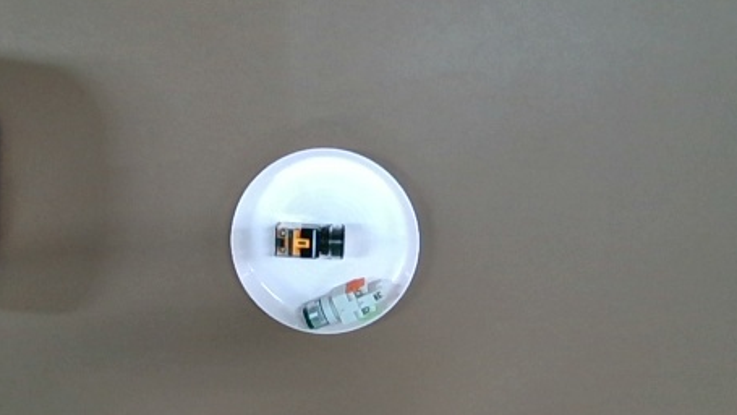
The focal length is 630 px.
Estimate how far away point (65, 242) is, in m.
0.64
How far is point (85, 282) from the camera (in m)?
0.65
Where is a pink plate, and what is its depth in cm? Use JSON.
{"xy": [379, 198], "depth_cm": 61.4}
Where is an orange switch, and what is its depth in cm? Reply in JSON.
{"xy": [311, 240], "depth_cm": 59.7}
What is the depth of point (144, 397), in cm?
66.7
